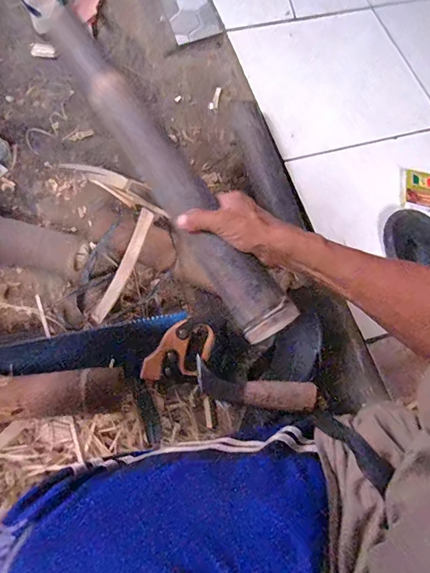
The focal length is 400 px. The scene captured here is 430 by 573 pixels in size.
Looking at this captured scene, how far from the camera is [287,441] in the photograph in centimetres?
40.8

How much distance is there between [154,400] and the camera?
68.1 cm

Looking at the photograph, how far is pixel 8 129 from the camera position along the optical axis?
858 mm

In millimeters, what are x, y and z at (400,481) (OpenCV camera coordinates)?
(164, 174, 362)

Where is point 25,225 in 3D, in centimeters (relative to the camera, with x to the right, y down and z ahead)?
(-38.1, -12.3, 79.6)

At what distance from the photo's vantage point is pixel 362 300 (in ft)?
1.358

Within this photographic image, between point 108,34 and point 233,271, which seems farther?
point 108,34

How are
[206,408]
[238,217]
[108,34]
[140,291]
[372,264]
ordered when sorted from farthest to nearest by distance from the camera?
[108,34] > [140,291] > [206,408] > [238,217] > [372,264]

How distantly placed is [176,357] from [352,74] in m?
0.820

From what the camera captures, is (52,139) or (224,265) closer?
(224,265)

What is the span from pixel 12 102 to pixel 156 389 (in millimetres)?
712

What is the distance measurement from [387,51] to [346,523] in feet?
3.303

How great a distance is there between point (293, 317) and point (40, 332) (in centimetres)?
47.3

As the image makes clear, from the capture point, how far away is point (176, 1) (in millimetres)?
996

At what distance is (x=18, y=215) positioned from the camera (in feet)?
2.640

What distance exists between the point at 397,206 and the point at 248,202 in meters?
0.445

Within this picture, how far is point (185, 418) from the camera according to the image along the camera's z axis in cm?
68.3

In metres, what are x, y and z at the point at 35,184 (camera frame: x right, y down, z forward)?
(-0.377, -0.213, 0.828)

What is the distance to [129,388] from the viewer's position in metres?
0.674

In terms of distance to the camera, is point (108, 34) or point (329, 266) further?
point (108, 34)

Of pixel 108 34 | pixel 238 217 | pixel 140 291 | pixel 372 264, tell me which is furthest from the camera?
pixel 108 34

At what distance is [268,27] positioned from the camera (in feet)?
3.210

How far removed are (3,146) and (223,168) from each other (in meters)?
0.469
